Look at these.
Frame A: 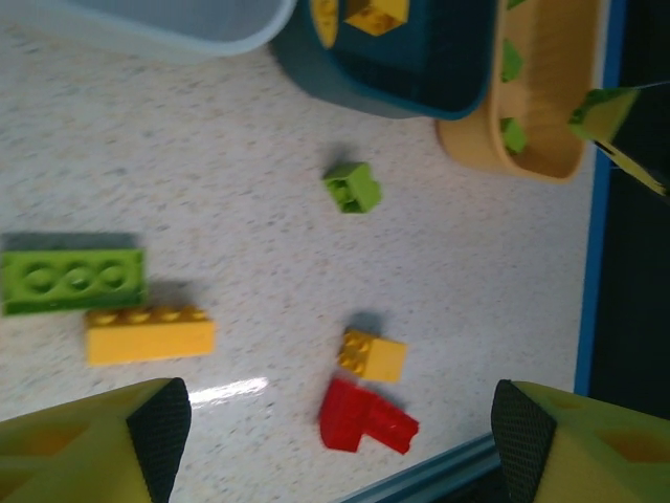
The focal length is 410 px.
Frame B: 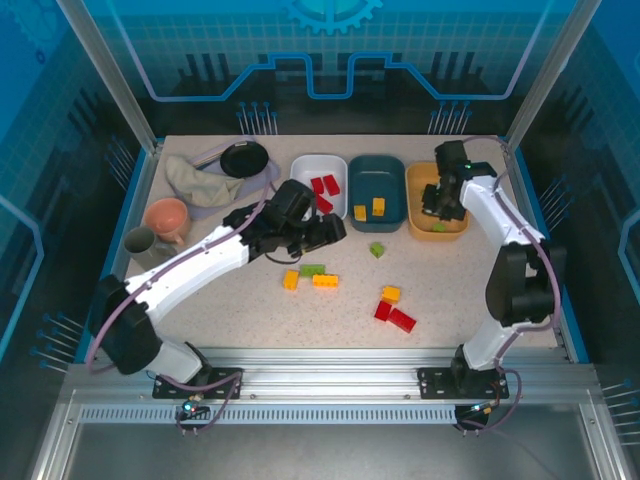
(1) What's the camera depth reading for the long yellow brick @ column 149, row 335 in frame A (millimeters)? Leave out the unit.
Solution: 212
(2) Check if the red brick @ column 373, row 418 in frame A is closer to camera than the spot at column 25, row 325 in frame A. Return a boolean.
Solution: false
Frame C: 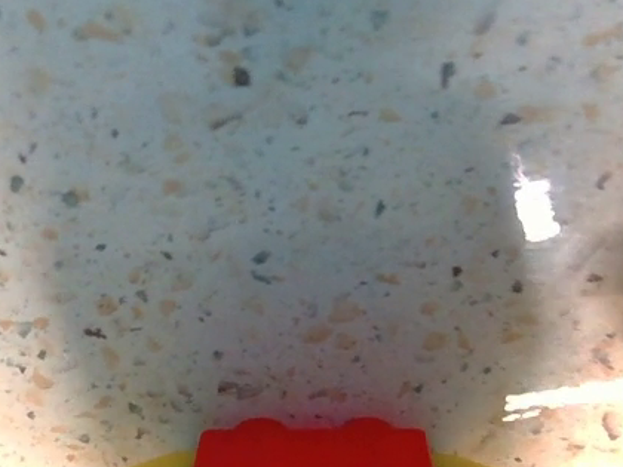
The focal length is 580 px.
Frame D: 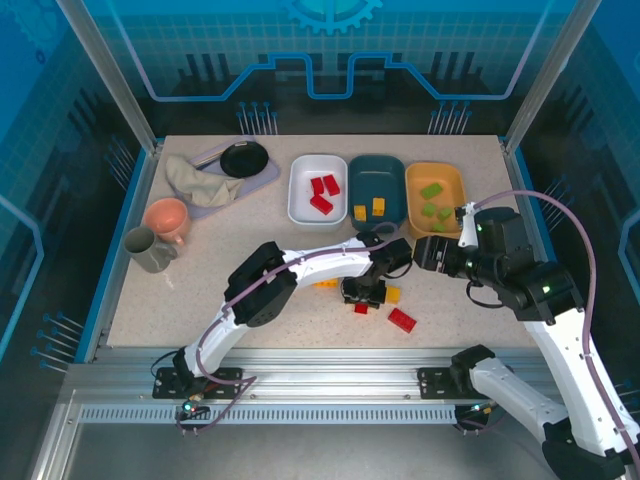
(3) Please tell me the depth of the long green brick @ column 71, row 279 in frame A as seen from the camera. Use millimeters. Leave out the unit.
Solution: 208
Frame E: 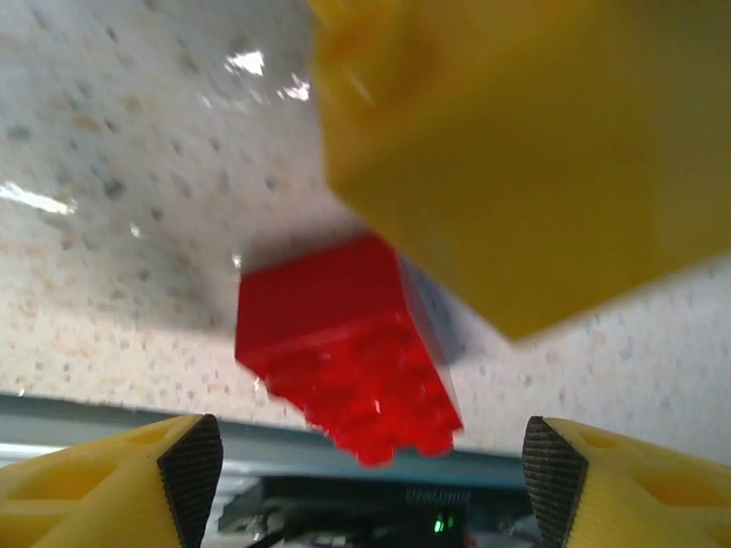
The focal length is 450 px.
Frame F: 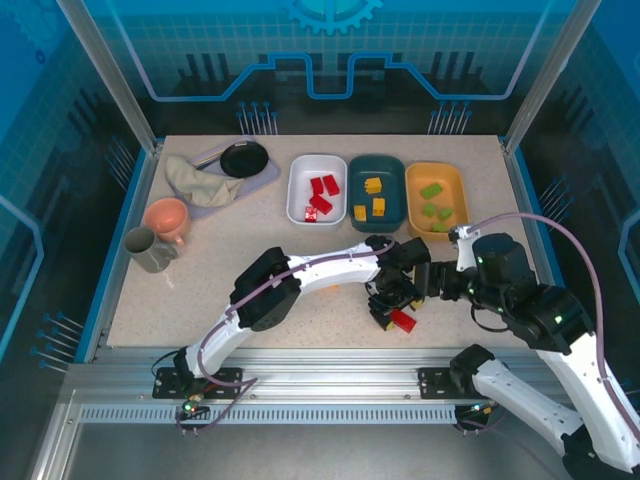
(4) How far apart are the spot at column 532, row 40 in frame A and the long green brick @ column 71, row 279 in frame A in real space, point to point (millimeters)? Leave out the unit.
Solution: 472
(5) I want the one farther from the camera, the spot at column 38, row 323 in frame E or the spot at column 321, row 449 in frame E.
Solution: spot at column 321, row 449 in frame E
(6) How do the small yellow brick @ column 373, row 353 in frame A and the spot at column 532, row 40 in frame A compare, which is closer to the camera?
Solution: small yellow brick @ column 373, row 353 in frame A
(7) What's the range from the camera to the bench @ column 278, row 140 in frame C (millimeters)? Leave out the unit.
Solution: 66
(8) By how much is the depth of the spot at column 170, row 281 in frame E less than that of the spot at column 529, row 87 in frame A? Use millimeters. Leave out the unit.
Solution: 343
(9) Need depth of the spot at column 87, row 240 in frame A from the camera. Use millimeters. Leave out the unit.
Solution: 219
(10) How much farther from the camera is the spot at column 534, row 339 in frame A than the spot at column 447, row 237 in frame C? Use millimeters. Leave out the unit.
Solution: 428
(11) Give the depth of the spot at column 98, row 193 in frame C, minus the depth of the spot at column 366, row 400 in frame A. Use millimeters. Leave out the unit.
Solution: -248
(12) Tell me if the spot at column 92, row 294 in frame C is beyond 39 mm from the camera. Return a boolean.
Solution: true
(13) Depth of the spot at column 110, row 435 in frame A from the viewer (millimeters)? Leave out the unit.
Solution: 64
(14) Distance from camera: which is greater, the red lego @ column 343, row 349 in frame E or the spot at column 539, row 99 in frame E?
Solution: red lego @ column 343, row 349 in frame E
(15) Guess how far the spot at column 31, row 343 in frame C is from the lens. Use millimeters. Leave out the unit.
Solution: 79
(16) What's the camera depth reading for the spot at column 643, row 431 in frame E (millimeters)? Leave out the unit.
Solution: 206
